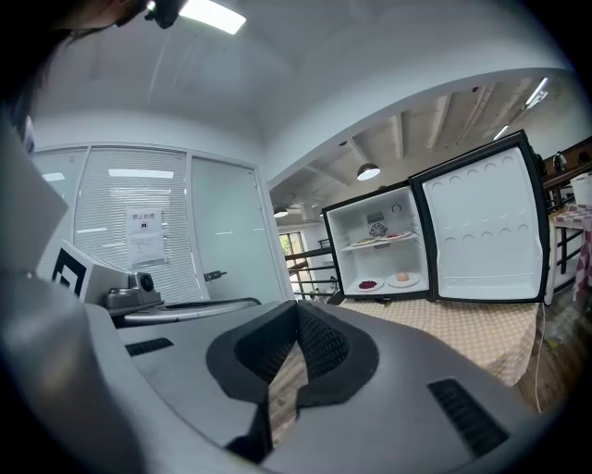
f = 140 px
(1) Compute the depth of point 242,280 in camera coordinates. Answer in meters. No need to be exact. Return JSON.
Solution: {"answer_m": 1.43}
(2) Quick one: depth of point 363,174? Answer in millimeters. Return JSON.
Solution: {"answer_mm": 2715}
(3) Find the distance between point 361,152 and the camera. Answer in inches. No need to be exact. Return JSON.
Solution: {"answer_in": 141}
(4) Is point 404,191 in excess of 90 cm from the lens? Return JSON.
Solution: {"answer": false}
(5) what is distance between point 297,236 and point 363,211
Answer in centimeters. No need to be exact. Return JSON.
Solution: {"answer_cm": 428}
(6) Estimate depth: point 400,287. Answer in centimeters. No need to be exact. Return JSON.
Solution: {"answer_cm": 50}
